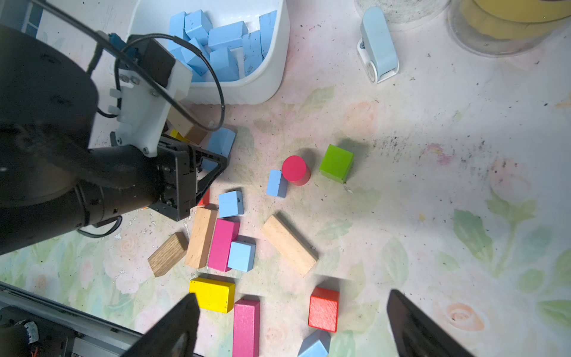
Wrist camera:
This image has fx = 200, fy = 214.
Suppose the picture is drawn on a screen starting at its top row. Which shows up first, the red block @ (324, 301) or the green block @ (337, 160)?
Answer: The green block.
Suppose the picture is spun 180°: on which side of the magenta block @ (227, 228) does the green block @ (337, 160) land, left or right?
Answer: Left.
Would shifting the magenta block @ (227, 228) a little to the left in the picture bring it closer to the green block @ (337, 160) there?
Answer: No.
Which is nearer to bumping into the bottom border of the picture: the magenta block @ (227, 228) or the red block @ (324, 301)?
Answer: The red block.
